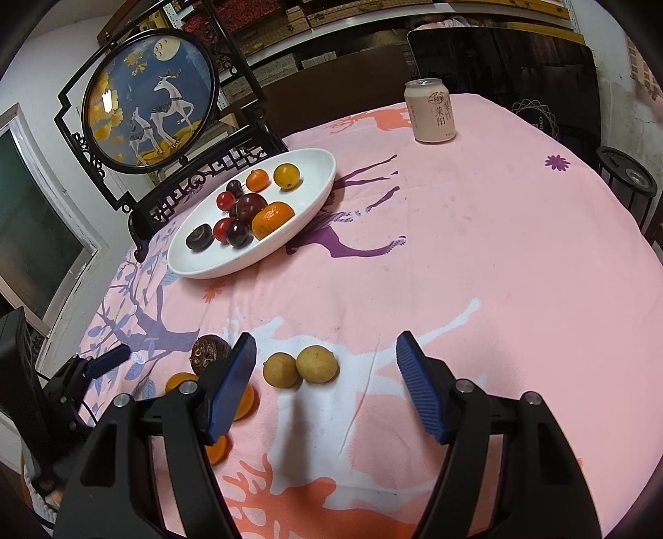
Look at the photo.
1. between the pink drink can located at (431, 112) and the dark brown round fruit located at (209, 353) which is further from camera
Farther: the pink drink can
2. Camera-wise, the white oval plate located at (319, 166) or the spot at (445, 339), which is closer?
The nearer one is the spot at (445, 339).
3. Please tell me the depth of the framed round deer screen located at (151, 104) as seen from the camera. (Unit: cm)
Approximately 31.8 centimeters.
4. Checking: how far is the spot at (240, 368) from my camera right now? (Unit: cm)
9.9 centimeters, roughly.
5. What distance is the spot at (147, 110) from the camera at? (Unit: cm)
The camera is 32.1 centimeters from the spot at (147, 110).
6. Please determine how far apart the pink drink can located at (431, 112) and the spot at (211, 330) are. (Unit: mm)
364 millimeters or so.
